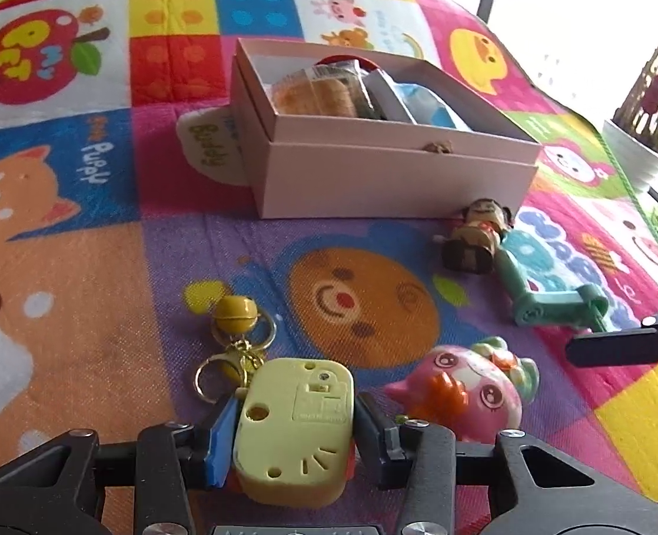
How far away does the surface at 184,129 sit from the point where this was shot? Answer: 343 mm.
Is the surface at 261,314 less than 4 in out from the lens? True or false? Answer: false
